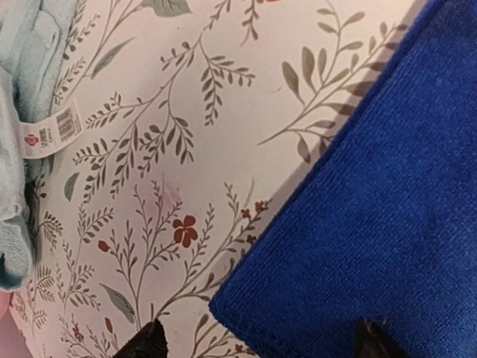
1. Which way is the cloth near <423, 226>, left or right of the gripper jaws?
right
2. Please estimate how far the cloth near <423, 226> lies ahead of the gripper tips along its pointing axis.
1.3 cm
